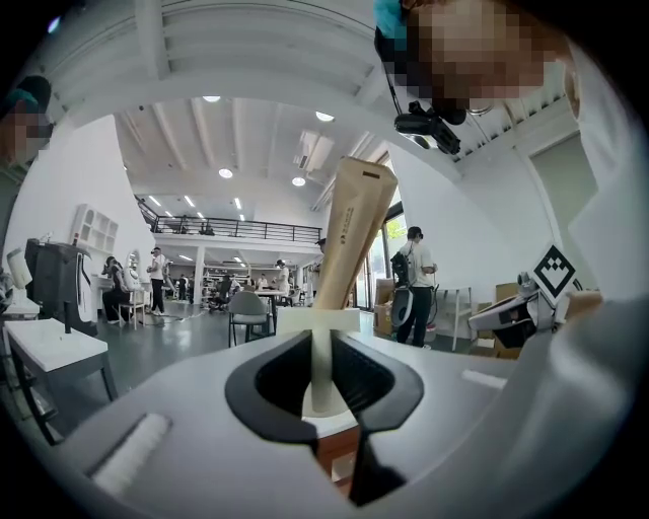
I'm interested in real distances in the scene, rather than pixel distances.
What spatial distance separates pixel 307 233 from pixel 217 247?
4039mm

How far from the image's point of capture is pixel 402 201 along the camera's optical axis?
3.027 metres

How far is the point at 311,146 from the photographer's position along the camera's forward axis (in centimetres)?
435.3

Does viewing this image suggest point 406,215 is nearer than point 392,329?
No

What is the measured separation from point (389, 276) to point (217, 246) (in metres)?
6.108

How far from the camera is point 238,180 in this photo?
6218mm

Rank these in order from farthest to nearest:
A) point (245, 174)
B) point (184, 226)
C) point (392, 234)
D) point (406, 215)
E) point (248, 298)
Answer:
point (245, 174) → point (184, 226) → point (392, 234) → point (406, 215) → point (248, 298)

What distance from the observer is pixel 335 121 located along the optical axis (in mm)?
3929

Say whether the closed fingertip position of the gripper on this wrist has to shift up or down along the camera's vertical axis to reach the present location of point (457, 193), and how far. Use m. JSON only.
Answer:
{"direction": "up", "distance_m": 1.066}

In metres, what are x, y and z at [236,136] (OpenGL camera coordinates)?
(-3.100, 4.389, -4.322)

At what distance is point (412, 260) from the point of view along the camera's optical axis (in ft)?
5.541

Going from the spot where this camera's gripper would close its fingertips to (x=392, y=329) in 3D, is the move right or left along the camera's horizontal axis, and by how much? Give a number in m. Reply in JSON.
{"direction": "right", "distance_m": 1.151}

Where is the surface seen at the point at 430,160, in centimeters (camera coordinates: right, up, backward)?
(144.6, 126.7, -158.1)

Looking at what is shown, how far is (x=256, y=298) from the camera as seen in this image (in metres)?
1.616

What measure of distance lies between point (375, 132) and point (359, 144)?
11.326 feet

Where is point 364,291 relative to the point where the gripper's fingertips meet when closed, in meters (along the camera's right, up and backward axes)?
(1.336, -1.062, -4.496)

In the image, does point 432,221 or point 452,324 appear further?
point 432,221

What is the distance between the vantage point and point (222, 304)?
418.5cm

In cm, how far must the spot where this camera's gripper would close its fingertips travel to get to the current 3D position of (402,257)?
188.7

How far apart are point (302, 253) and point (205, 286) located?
4.384 metres

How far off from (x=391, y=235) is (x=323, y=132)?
4.131 metres

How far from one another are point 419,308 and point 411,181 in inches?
102.45

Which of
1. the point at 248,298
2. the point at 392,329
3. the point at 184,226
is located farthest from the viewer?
the point at 184,226

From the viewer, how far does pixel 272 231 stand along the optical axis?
6.664m

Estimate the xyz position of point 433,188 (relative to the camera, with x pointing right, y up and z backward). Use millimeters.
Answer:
(2055, 1248, -2303)

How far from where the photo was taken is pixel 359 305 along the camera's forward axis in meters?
4.805

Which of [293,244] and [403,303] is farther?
[293,244]
